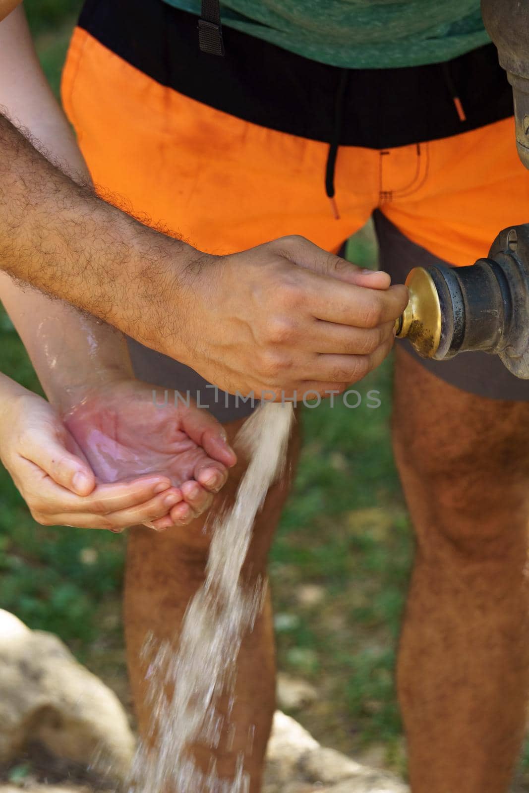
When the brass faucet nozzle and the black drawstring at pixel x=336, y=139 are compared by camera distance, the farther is the black drawstring.
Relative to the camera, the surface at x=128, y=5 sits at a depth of 0.950 m.
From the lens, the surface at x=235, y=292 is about 0.795 m away.
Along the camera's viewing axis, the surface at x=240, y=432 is 0.996 m out.
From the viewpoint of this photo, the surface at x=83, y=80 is 0.969 m away.
